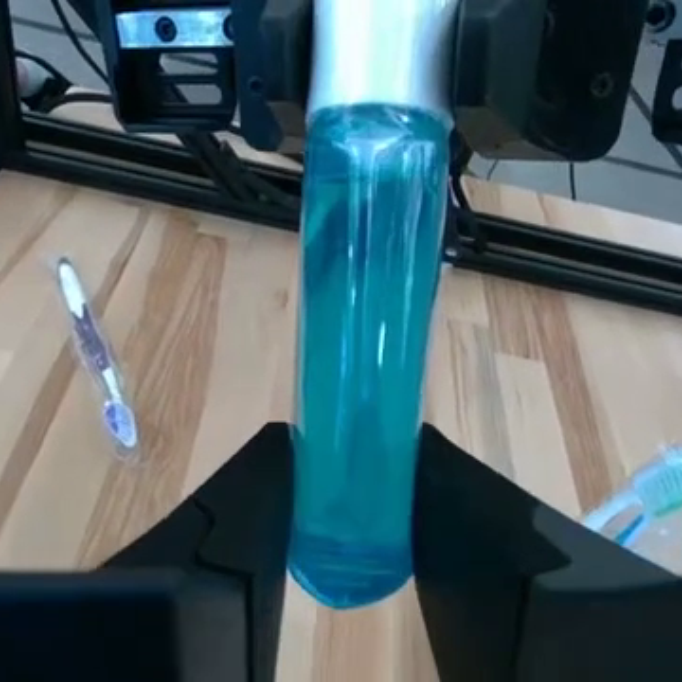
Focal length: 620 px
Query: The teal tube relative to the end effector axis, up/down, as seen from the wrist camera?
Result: 1.1 inches up
